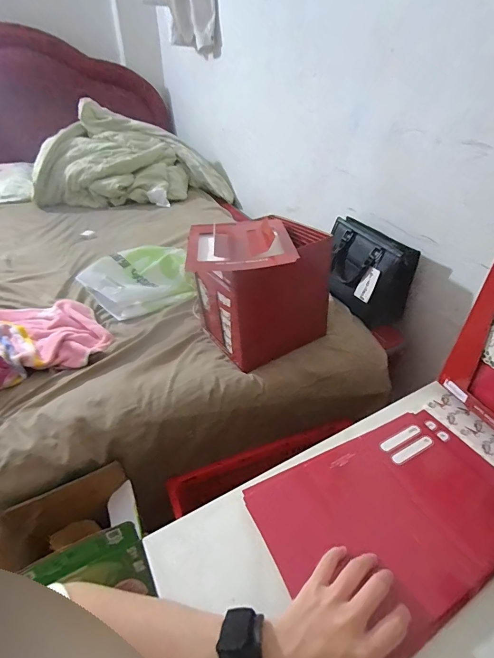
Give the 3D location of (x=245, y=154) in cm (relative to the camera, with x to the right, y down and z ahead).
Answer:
(-0.7, -76.3, 154.7)

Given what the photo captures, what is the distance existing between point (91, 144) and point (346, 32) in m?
1.11

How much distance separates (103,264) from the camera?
965mm

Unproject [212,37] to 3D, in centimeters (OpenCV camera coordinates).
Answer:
(-13.6, -113.4, 137.9)

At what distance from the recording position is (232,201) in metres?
1.67

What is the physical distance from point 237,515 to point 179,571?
0.08m

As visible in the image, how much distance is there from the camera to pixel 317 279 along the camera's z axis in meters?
0.75

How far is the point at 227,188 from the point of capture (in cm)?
167.3

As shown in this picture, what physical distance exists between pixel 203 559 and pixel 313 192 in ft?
3.82

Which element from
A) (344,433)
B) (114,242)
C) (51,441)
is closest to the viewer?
(344,433)

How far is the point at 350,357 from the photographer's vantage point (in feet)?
2.52

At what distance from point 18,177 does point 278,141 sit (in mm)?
1172

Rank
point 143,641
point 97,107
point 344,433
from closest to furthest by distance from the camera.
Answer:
point 143,641
point 344,433
point 97,107

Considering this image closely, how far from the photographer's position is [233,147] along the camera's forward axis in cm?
159.2

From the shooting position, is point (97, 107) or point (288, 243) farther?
point (97, 107)

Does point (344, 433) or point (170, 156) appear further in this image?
point (170, 156)

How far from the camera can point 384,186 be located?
0.96 metres

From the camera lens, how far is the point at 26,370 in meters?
0.75

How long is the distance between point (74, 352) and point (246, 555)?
0.59m

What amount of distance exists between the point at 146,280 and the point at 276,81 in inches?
31.50

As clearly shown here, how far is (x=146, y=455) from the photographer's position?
0.67 metres

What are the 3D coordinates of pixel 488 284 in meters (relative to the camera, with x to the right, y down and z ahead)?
(0.282, -0.052, 0.415)
